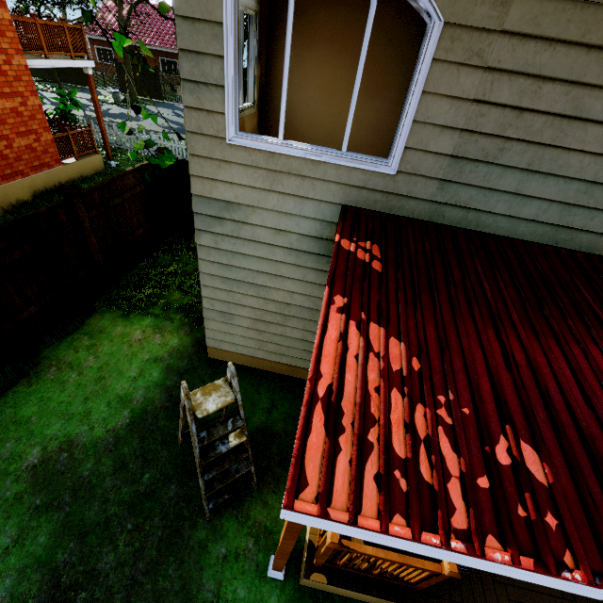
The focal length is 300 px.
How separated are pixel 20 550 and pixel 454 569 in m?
4.89

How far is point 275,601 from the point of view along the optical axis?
356 cm

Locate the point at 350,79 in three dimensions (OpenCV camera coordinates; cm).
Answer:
(89, -398, 541)

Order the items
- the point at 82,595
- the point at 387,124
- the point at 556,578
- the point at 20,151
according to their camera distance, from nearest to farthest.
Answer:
the point at 556,578 < the point at 82,595 < the point at 387,124 < the point at 20,151

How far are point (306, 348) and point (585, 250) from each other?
4.05m

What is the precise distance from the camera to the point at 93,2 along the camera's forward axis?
2.64 metres

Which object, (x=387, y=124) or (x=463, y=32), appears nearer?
(x=463, y=32)

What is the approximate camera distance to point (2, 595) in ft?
10.9

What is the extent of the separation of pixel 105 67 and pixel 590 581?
45944 mm

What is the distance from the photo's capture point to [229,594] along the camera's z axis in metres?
3.55

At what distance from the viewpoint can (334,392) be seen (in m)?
2.03

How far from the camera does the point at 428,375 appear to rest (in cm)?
220

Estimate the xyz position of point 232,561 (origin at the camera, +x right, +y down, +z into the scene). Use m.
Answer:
(-0.87, 3.26, 3.79)

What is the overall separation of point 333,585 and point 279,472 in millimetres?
1521

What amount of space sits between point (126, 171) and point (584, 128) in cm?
801

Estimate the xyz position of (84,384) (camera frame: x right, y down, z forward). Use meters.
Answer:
(-3.84, 1.48, 5.34)

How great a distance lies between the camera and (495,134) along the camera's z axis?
3.06 metres

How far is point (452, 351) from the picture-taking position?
2402 mm

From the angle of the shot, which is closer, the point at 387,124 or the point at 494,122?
the point at 494,122

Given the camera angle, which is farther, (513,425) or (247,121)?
(247,121)

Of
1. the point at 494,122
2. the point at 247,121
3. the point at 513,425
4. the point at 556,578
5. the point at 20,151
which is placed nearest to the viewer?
the point at 556,578

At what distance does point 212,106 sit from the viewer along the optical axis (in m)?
3.35

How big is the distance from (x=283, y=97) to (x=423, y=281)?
2.43m
